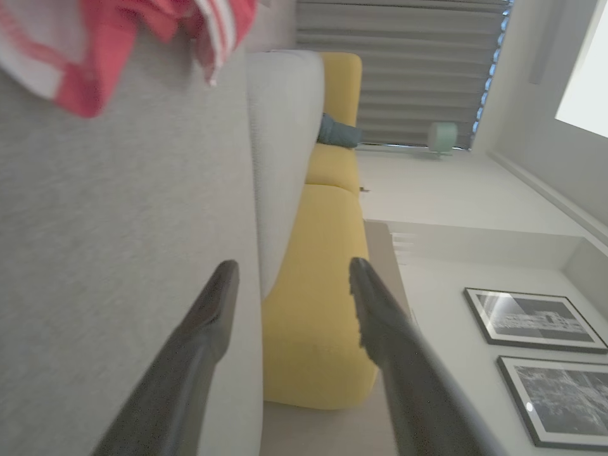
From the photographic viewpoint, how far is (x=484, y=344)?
1562 millimetres

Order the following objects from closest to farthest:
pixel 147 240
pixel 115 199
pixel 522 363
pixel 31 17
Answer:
pixel 31 17 < pixel 115 199 < pixel 147 240 < pixel 522 363

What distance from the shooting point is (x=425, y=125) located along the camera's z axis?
12.042 feet

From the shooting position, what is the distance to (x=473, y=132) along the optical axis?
367.1 centimetres

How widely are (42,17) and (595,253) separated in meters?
2.626

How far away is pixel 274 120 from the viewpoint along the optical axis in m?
0.662

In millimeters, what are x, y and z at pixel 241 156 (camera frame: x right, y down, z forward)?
(-69, -80, 345)

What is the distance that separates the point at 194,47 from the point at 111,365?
203 millimetres

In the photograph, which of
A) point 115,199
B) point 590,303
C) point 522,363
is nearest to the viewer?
point 115,199

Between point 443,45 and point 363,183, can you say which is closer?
point 363,183

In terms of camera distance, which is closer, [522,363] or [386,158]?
[522,363]

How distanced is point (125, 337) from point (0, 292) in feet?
0.243

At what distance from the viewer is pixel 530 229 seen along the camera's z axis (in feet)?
6.859

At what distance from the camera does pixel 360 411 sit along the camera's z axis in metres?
0.950

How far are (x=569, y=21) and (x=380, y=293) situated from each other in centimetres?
389.1

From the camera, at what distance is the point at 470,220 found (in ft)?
7.107

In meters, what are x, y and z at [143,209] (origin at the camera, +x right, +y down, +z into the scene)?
(-0.089, -0.010, 0.168)

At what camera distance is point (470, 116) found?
11.775 ft

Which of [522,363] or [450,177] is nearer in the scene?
[522,363]

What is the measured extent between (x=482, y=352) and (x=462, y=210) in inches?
44.06

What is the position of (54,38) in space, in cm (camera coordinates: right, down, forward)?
(-8.5, -6.5, 10.1)

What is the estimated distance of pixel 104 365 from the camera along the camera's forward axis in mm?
148

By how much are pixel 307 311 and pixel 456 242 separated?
5.292 feet
